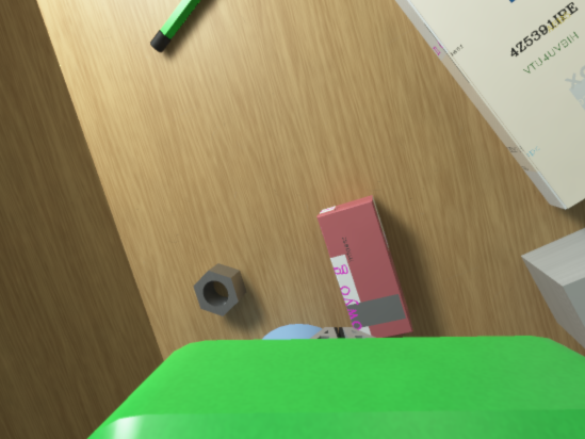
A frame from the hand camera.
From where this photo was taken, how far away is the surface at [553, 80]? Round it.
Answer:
roughly 0.18 meters
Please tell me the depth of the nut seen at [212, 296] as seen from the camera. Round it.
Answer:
roughly 0.27 meters
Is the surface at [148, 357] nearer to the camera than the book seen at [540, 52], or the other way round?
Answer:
the book seen at [540, 52]
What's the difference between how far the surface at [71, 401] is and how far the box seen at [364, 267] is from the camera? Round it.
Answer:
roughly 1.30 meters
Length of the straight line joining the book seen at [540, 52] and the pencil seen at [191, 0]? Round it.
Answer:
roughly 0.22 meters
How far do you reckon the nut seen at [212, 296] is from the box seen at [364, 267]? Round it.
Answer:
roughly 0.12 meters
